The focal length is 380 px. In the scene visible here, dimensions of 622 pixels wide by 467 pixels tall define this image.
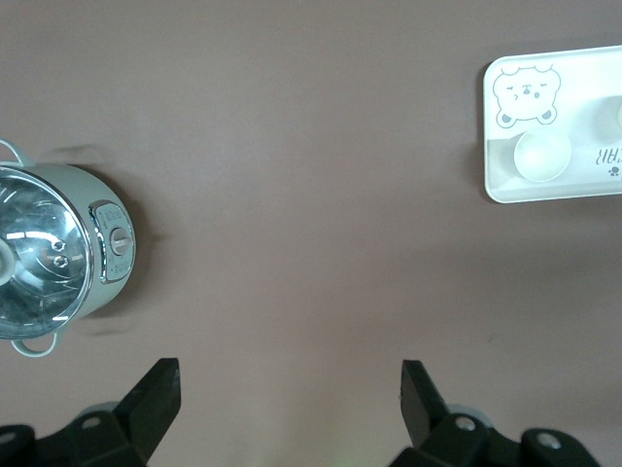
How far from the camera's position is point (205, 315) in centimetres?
65.6

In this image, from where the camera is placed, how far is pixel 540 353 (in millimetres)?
651

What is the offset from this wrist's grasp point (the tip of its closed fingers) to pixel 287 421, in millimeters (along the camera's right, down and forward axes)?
(-39, 274, 522)

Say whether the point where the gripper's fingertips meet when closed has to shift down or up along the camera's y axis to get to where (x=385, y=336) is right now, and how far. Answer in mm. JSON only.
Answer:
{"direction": "down", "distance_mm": 108}

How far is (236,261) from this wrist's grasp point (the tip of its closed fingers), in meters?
0.49

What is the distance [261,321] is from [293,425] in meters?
0.21

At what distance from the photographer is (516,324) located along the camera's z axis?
2.110 ft

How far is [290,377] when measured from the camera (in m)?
0.67

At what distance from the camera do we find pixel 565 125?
586 millimetres

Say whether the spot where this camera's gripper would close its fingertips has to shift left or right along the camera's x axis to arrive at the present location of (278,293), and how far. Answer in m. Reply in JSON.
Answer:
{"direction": "left", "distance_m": 0.051}

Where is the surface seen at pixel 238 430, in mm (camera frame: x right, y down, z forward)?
(-140, 356, 692)

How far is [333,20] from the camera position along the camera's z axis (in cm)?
56.9

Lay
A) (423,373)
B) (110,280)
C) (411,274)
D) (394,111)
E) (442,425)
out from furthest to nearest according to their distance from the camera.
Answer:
(411,274) → (394,111) → (110,280) → (423,373) → (442,425)

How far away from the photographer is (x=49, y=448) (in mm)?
102

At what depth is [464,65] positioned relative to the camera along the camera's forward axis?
576 mm

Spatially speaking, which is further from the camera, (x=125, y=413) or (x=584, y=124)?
(x=584, y=124)

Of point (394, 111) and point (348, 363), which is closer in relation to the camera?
point (394, 111)

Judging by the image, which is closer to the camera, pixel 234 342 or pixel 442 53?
pixel 442 53

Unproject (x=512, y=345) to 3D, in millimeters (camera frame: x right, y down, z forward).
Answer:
(345, 188, 650)

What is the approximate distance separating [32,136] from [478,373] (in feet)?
2.80

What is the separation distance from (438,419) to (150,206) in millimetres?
609

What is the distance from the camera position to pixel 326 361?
66.4 centimetres

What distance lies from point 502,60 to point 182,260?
23.66 inches

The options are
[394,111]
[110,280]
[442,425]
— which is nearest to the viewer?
[442,425]

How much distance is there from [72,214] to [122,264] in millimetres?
105

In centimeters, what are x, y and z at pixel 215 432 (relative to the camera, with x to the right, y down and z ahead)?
(-18.3, 36.1, 69.4)

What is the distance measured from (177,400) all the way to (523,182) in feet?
2.01
